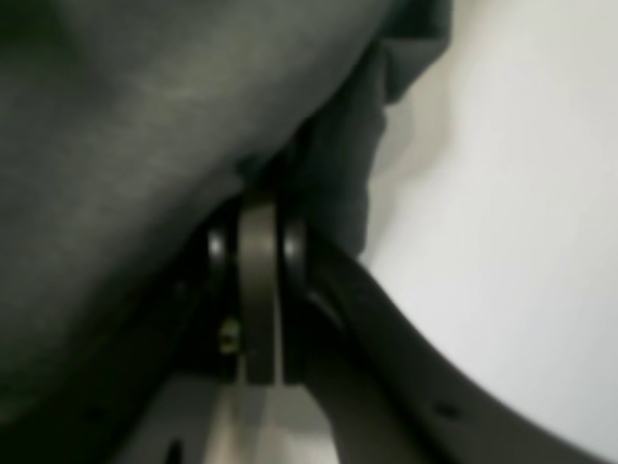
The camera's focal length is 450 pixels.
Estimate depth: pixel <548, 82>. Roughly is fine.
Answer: about 14 cm
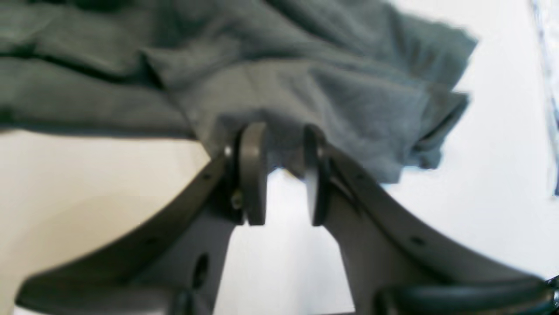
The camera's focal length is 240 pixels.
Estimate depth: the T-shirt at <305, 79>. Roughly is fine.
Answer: about 17 cm
